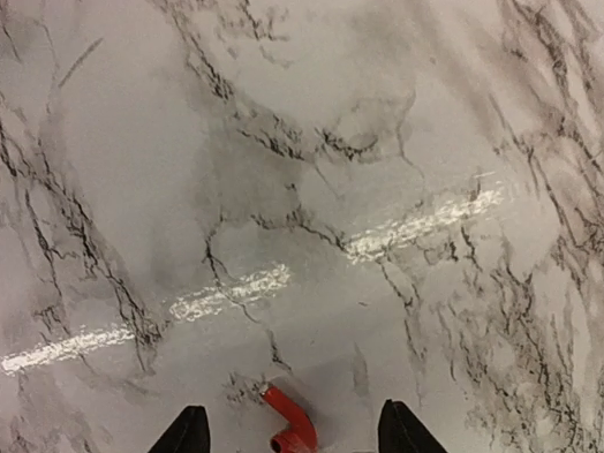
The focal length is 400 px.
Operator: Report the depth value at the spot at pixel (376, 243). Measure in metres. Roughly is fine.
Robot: It's about 0.13 m away.
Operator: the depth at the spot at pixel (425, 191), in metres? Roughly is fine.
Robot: I'd say 0.13 m.
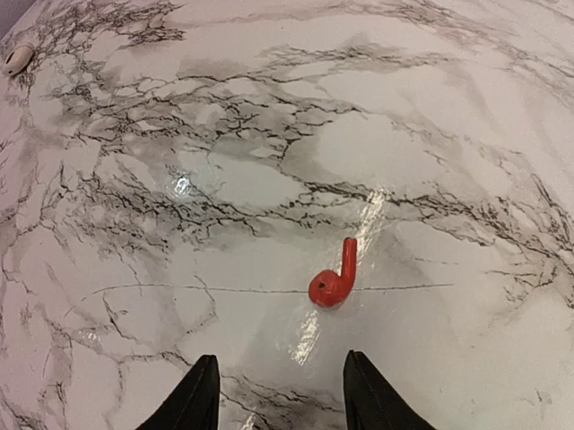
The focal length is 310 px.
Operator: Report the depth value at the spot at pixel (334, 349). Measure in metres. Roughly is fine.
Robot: It's about 0.12 m away.
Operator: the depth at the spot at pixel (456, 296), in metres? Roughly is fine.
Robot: I'd say 0.12 m.
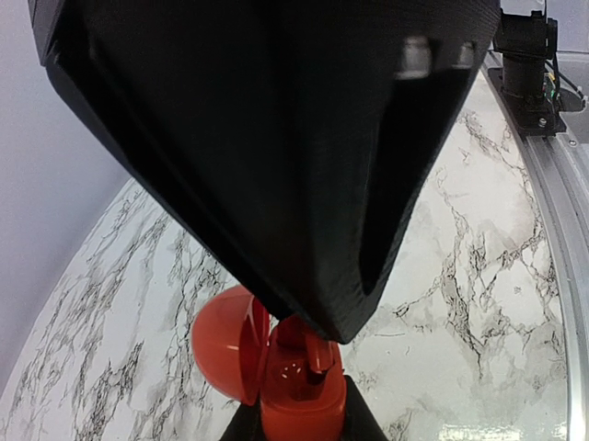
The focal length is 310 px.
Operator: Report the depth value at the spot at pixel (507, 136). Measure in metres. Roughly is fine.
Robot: It's about 0.30 m away.
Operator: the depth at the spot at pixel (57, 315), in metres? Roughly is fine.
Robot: I'd say 0.38 m.
